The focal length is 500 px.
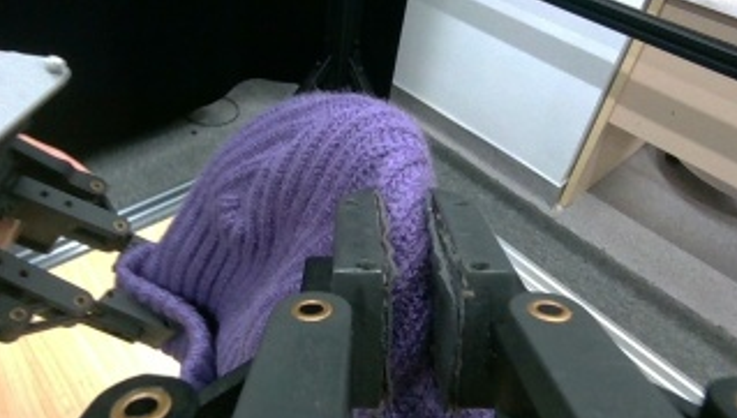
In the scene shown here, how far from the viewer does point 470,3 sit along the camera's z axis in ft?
4.84

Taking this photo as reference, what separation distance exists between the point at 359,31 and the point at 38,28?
0.82m

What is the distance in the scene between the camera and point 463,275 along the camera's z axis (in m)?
0.08

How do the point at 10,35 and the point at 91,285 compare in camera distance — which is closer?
the point at 91,285

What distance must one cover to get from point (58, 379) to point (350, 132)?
17.71 inches

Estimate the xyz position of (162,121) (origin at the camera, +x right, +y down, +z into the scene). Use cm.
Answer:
(-66.9, -28.6, 161.4)

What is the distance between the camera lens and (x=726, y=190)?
1.57m

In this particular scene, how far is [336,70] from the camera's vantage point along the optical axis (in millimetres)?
1533

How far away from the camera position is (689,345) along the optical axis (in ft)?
4.01

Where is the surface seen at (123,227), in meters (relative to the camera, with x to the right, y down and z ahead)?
(-0.114, 0.009, 0.230)

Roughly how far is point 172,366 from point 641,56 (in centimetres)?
123.7

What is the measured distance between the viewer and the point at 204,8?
4.817ft

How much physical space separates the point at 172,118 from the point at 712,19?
58.89 inches

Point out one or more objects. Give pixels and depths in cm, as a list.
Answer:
- light wooden desk (721, 112): 114.0 cm

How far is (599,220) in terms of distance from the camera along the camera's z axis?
1.52 m

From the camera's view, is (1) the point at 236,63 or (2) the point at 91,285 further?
(1) the point at 236,63

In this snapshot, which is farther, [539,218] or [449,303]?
[539,218]

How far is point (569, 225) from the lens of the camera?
1497 millimetres
